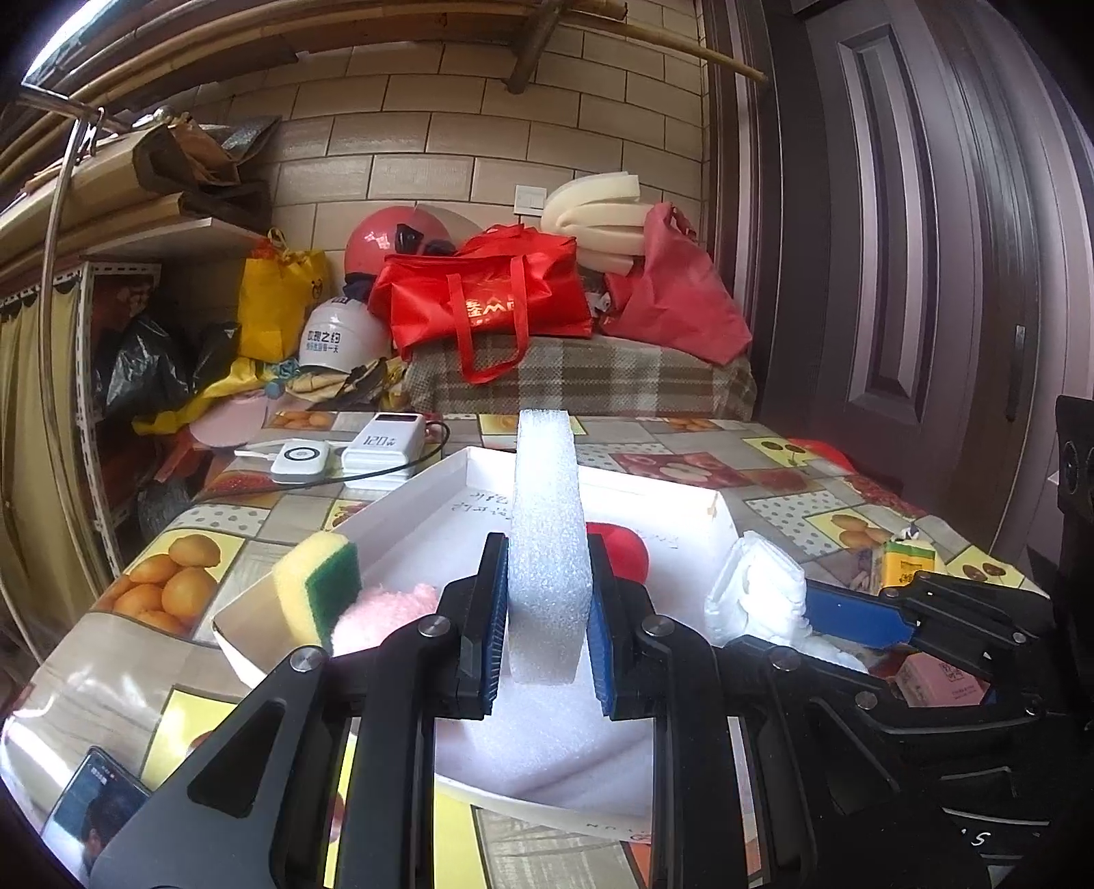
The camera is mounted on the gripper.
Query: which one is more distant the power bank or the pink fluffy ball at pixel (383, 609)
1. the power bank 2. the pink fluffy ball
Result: 1.
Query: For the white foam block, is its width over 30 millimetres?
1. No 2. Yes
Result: 1.
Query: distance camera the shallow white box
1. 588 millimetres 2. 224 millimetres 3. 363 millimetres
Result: 3.
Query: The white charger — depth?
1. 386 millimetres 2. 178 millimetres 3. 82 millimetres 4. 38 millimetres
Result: 1.
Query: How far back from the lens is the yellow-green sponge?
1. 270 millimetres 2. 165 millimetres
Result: 2.
